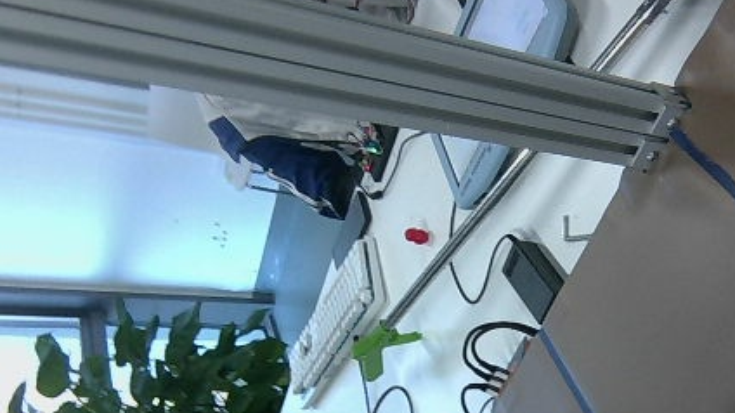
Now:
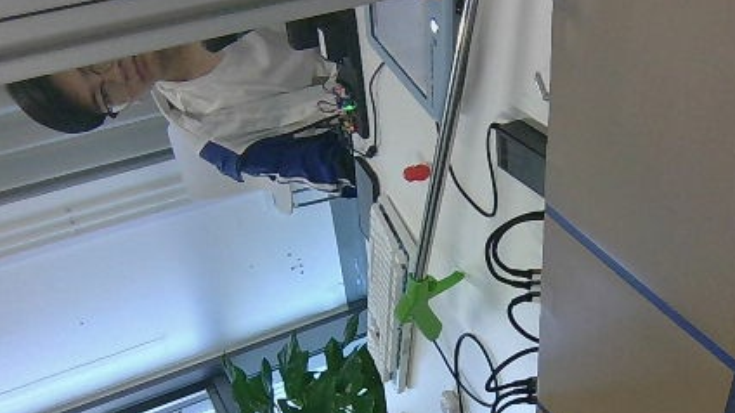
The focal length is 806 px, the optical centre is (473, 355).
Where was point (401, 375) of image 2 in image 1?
[313, 394]
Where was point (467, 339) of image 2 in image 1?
[398, 391]
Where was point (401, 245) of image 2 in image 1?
[371, 286]
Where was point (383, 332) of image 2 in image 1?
[315, 350]
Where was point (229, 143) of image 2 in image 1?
[241, 126]
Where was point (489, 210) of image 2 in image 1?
[472, 298]
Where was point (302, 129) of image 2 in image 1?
[311, 141]
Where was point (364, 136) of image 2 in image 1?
[376, 179]
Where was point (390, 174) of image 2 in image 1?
[387, 222]
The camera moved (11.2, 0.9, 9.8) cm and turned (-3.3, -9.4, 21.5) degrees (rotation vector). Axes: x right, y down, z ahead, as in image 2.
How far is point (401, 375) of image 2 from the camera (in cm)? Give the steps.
In image 1: (313, 394)
Lens distortion: small
Corrected for the turn = (313, 394) rotated by (3.3, 9.4, -21.5) degrees = (461, 379)
Parallax in x = 461 - 401 = 60 px
Pixels from centre = 461 - 473 = -12 px
Depth = (focal length · move right - pixels from centre · move ahead) / parallax = (806 · 11.2 - (-12) · 9.8) / 60 = (9027.2 - (-117.6)) / 60 = 9144.8 / 60 = 152.4 cm
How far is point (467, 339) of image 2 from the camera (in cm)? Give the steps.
In image 1: (398, 391)
Lens distortion: small
Corrected for the turn = (398, 391) rotated by (3.3, 9.4, -21.5) degrees = (537, 346)
Parallax in x = 537 - 467 = 70 px
Pixels from centre = 537 - 473 = 64 px
Depth = (focal length · move right - pixels from centre · move ahead) / parallax = (806 · 11.2 - 64 · 9.8) / 70 = (9027.2 - 627.2) / 70 = 8400 / 70 = 120.0 cm
